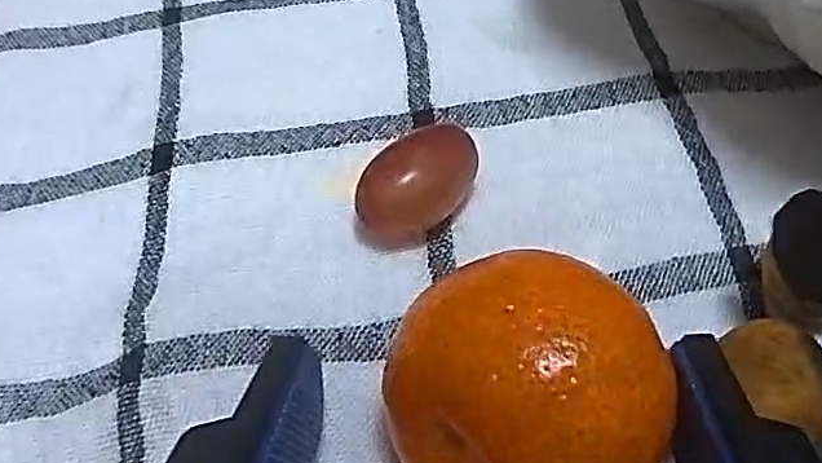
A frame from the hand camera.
Prompt: From the red grape at [414, 184], in which camera directions and by how much does the loose tangerine at [530, 393] lie? Left/right, up/down, forward/back please.
Response: right by 2.0 centimetres, down by 2.4 centimetres, back by 5.7 centimetres

Prompt: Compared with 5 centimetres, is the red grape narrower?
Response: yes

